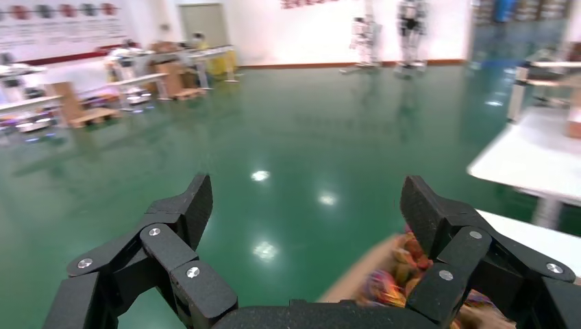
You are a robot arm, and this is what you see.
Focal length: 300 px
**Question:** Give me the range from the camera to the carton at pixel column 384, row 275. I need it in cm.
**Answer:** 44.6 centimetres

**Question:** How far away from the viewer does the spot at column 559, row 276 sit, in cm?
**Answer:** 8.8 centimetres

**Question:** quick check: the spot at column 561, row 157 or the spot at column 511, row 305 closer to cam?
**Answer:** the spot at column 511, row 305

**Question:** How much distance lies between the spot at column 558, row 173 and the carton at pixel column 384, row 275, point to point, in cm?
**Answer:** 130.5 centimetres

**Question:** Is the distance from the camera to the spot at column 116, row 280 smaller than the distance from the camera to the spot at column 510, row 192? (yes/no)
**Answer:** yes

**Question:** Which sits in front relative to the camera, the spot at column 558, row 173 or the spot at column 77, row 287?
**Answer:** the spot at column 77, row 287

